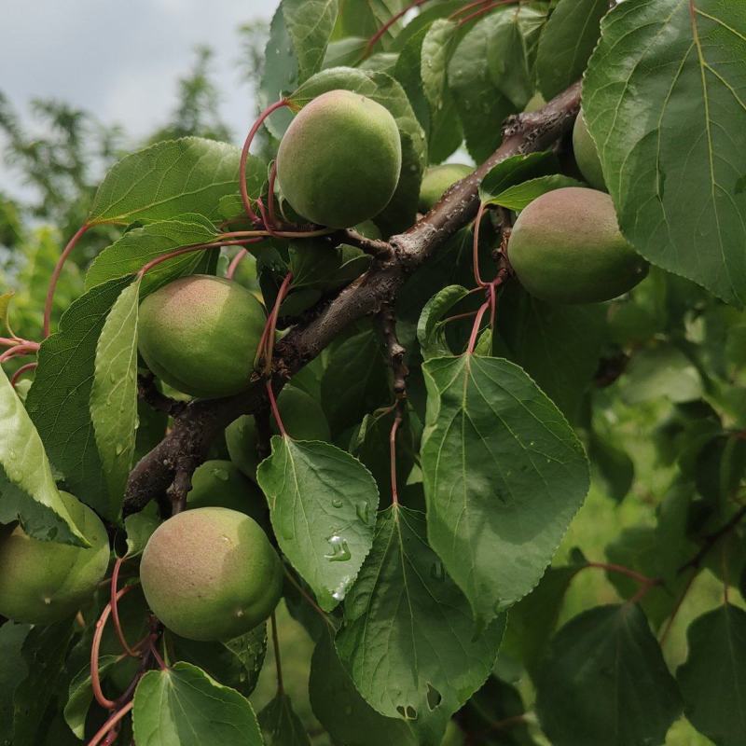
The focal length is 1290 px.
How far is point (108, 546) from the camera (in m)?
0.373
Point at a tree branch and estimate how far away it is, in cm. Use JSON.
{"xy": [344, 306], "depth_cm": 38.9}
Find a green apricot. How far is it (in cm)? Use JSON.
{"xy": [211, 574], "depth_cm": 34.4}
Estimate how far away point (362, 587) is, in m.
0.349
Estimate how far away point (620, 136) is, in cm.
34.2
